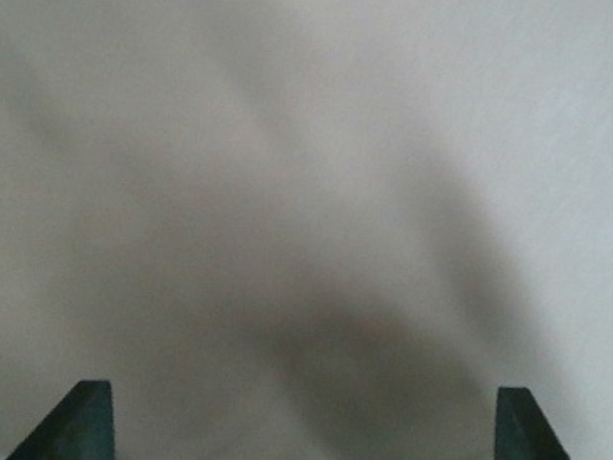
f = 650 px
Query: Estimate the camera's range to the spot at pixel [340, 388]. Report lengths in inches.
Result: 12.3 inches.
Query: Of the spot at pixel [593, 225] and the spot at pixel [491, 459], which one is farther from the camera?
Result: The spot at pixel [491, 459].
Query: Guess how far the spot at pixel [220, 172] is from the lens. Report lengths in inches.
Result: 10.7 inches.
